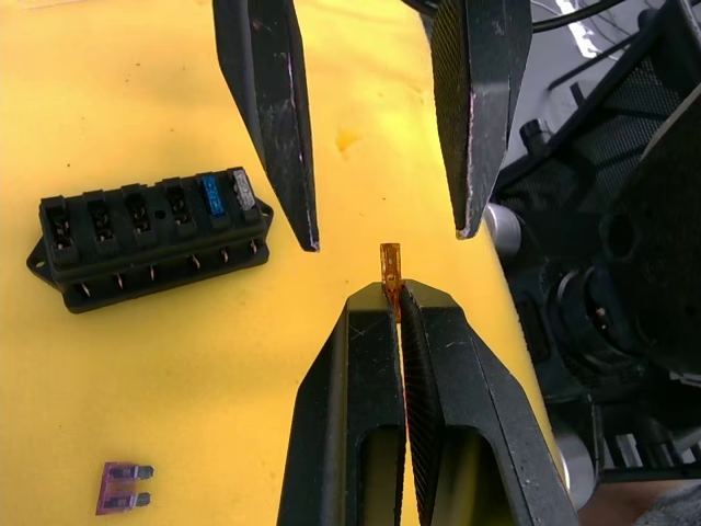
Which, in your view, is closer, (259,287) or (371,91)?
(259,287)

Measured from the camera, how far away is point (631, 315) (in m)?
0.293

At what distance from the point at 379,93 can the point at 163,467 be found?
0.839 ft

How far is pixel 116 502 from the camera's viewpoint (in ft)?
0.523

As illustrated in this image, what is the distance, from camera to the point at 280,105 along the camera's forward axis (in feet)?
0.282

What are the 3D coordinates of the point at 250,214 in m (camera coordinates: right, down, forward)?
(-0.045, -0.019, 0.196)

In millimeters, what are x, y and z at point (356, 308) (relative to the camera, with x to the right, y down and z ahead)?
(2, 10, 80)

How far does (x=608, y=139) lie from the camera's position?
0.539m

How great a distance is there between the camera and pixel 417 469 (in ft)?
0.235

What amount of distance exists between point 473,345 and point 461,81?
5.5 cm

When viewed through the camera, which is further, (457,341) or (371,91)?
(371,91)

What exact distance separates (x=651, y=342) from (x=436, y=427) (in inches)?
11.28

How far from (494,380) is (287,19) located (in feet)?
0.255

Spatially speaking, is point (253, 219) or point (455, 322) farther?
point (253, 219)

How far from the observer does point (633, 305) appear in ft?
0.949

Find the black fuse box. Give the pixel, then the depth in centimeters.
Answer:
(148, 236), 17.8 centimeters

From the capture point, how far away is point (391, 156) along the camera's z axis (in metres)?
0.278

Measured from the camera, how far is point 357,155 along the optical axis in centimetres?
27.1

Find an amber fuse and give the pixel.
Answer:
[388,270]
